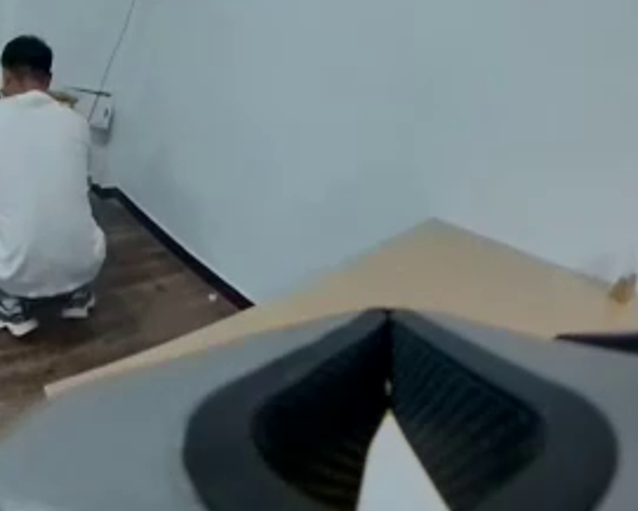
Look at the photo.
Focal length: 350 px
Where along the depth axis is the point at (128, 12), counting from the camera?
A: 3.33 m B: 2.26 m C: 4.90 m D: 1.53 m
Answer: D
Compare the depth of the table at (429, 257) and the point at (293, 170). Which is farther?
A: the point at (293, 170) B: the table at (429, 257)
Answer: A
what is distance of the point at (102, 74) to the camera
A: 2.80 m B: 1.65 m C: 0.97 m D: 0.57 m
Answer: B
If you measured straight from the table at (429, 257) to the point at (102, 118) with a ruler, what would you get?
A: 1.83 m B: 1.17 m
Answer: A
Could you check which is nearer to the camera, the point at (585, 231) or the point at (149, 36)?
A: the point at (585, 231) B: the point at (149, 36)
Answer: A
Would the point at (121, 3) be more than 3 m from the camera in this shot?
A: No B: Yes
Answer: A
